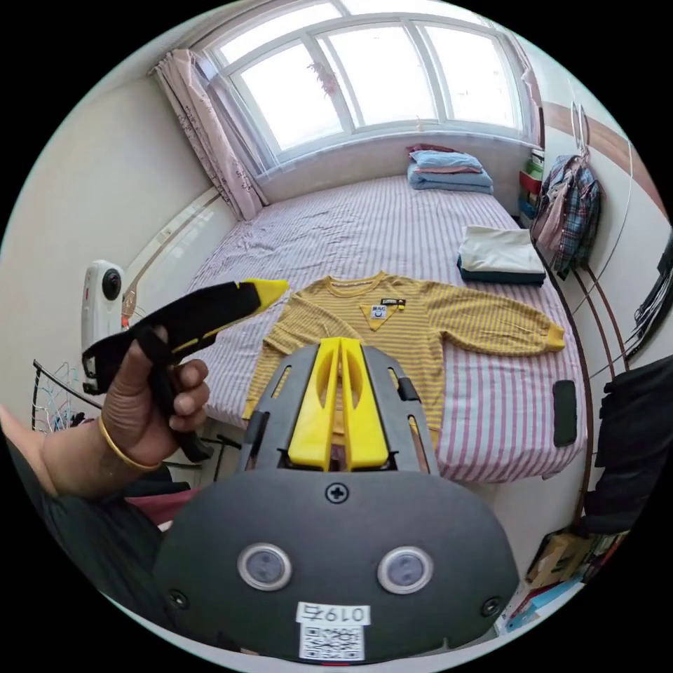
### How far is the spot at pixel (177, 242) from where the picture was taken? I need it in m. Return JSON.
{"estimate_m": 1.5}

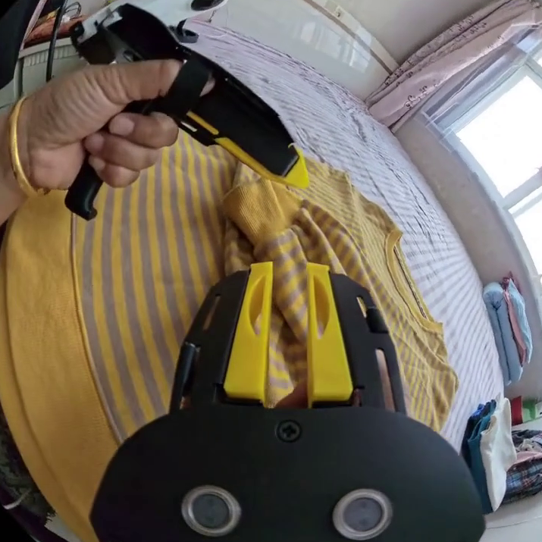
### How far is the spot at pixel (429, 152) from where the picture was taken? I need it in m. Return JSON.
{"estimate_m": 1.6}

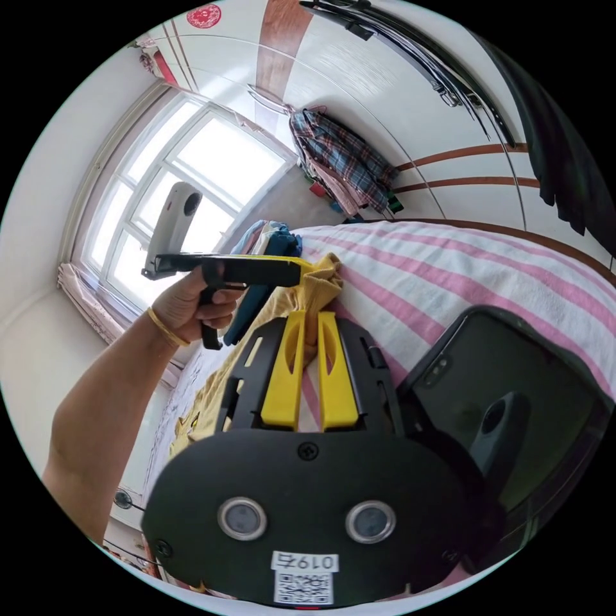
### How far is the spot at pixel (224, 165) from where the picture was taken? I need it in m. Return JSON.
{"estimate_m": 1.9}

